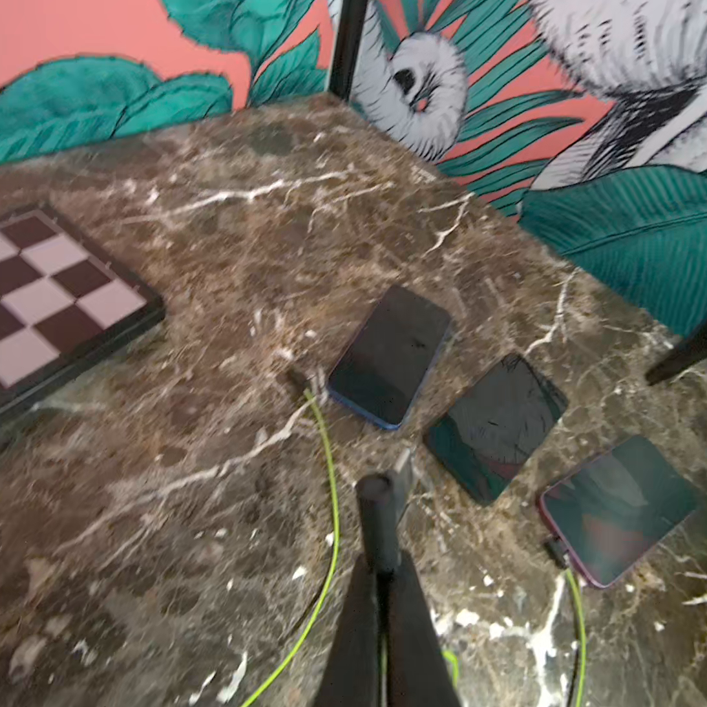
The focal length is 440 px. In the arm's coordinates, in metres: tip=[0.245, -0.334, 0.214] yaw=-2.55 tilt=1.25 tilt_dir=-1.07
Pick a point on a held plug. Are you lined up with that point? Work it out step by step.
Held plug: at (376, 509)
Spot straight below the gripper: (283, 694)
Gap right in the image ~ -0.009 m, after correcting for the viewing angle (in raw pixels, the point is right of the landing spot)
Gap up in the image ~ 0.003 m
Image right, in the arm's axes = (cos(yaw), sin(yaw)) = (cos(-2.55), sin(-2.55)) = (-0.830, -0.558)
Image up, in the arm's axes = (-sin(yaw), cos(yaw)) = (0.558, -0.830)
Move = gap right * image right + gap up * image up = -0.009 * (-0.830, -0.558) + 0.003 * (0.558, -0.830) = (0.009, 0.003) m
Goal = tip + move = (0.245, -0.334) + (0.009, 0.003) = (0.254, -0.331) m
Length of the move = sqrt(0.009**2 + 0.003**2) = 0.009 m
Lined up (within 0.02 m)? 0.009 < 0.02, so yes
